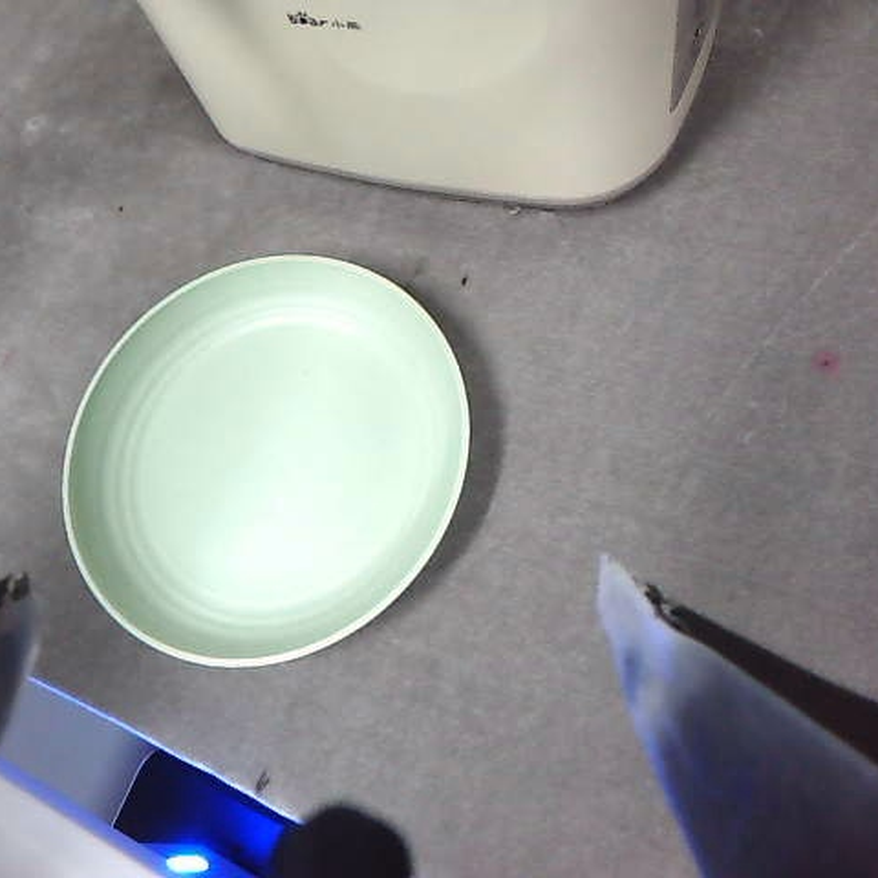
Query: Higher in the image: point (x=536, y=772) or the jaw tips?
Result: the jaw tips
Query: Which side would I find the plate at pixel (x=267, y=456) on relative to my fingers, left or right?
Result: left
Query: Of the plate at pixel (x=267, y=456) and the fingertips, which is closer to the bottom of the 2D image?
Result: the fingertips
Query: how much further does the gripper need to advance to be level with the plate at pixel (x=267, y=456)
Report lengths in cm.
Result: around 24.7cm
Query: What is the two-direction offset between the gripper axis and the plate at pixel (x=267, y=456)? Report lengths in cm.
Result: left: 2.8cm; down: 7.8cm
